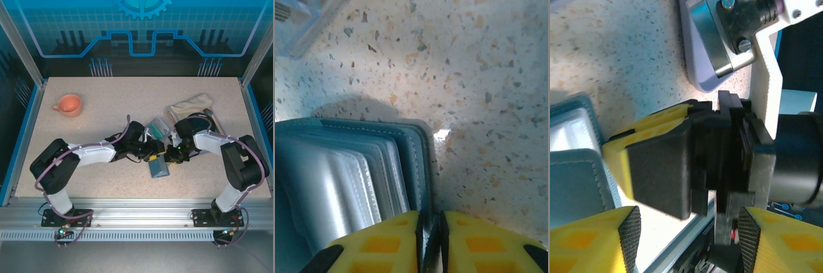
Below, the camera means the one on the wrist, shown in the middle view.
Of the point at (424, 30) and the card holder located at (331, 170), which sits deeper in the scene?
the card holder located at (331, 170)
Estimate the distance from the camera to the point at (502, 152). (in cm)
7.0 cm
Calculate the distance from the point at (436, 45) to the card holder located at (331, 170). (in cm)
6.5 cm
